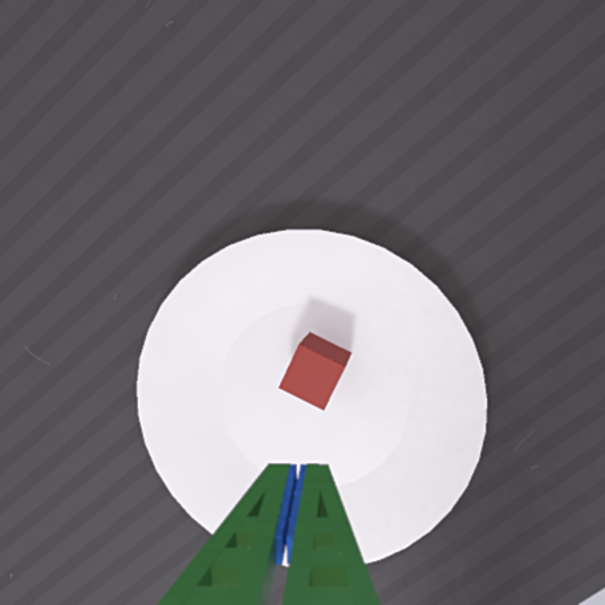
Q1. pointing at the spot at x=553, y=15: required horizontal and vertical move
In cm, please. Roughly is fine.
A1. right: 13, up: 14

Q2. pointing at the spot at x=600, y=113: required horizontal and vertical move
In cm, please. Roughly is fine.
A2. right: 16, up: 9

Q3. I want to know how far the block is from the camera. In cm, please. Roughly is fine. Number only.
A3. 28

